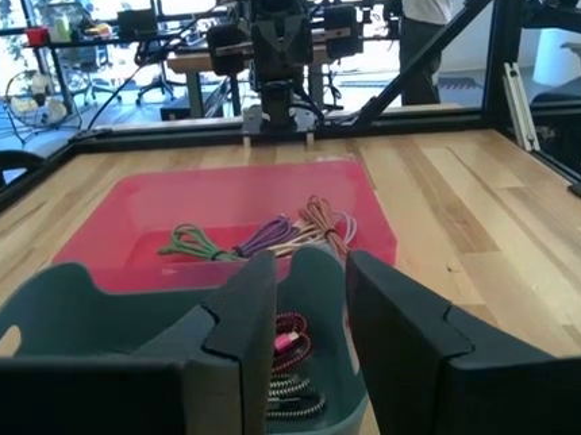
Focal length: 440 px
Is the teal bin @ (x=83, y=322) left or right of the gripper, and by how much? Reply in plain English. The arm's lateral step to align the jaws with the teal bin @ (x=83, y=322) is 147 millimetres left.
How far does the hand need to go straight ahead to be even with the teal bin @ (x=83, y=322)? Reply in plain English. The forward offset of the teal bin @ (x=83, y=322) from the gripper's fingertips along the approach axis is 166 millimetres.
